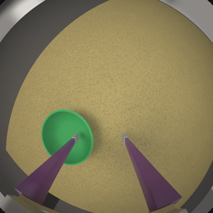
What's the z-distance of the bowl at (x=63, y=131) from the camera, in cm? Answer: about 14.3 centimeters
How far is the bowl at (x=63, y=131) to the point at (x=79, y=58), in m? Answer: about 0.143 meters
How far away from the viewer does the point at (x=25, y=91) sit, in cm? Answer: about 15.4 centimeters
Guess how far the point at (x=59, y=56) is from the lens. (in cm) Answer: about 16.3 centimeters
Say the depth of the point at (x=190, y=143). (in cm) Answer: about 14.6 centimeters
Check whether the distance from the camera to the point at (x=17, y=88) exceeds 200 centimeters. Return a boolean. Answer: false
